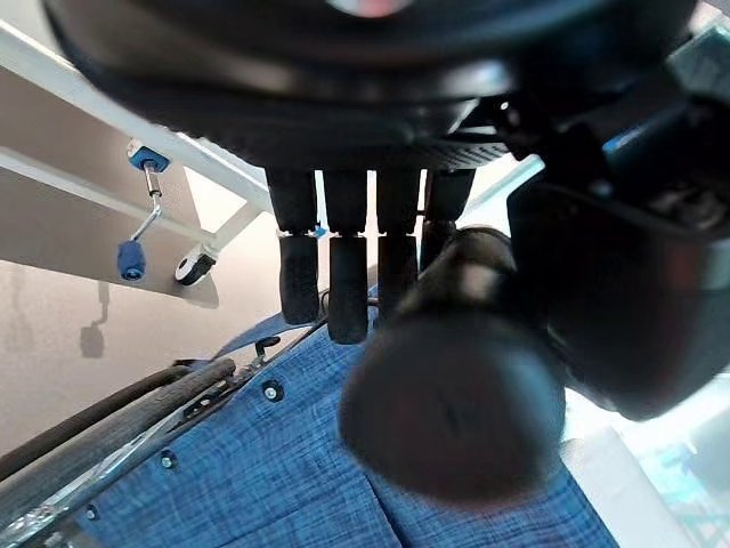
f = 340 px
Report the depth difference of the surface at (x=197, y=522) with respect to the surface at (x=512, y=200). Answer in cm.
19.8

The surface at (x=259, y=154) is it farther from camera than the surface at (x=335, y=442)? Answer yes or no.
No

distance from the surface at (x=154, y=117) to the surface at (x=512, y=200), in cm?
6.4

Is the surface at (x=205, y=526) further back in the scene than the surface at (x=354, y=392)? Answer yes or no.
Yes

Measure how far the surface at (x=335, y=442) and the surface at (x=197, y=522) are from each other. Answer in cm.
13.6

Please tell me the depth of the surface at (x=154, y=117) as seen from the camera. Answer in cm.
6.0

